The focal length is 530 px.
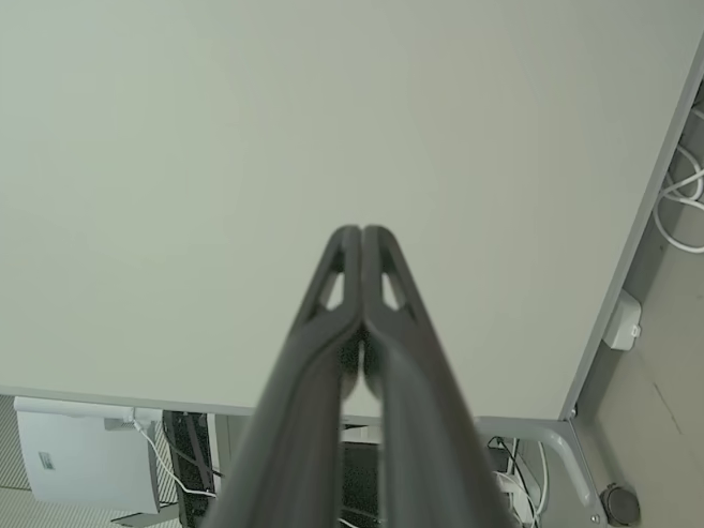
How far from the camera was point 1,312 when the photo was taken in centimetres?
90.2

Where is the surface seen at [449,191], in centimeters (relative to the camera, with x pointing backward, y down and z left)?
(-75.6, -10.7, -14.1)

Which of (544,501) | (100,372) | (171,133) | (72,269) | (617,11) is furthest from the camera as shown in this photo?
(544,501)

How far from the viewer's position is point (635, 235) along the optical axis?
78.5cm

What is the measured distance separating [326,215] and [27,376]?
0.653m

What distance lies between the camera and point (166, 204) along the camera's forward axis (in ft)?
2.557

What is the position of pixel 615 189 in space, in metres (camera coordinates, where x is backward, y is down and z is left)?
(-0.748, -0.109, -0.384)

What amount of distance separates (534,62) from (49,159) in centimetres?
68.0

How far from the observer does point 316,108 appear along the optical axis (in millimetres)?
692

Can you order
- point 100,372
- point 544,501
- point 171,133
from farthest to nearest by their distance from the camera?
point 544,501 > point 100,372 > point 171,133

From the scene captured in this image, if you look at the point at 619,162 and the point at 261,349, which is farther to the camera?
the point at 261,349

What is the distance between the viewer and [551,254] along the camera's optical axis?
81.3cm

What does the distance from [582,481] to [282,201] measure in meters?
0.702

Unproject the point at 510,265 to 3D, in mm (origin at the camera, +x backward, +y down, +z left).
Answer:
(-826, 1, -249)

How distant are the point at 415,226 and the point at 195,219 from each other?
1.084 ft

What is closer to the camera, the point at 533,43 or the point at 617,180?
the point at 533,43

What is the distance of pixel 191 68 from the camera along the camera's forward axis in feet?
2.184

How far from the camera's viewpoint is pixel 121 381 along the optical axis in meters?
0.989

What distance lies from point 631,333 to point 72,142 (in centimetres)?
93.8

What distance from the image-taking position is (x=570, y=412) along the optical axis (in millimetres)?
1014

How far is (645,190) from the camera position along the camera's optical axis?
0.747m

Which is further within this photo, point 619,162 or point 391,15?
point 619,162

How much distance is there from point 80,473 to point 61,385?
0.242 meters
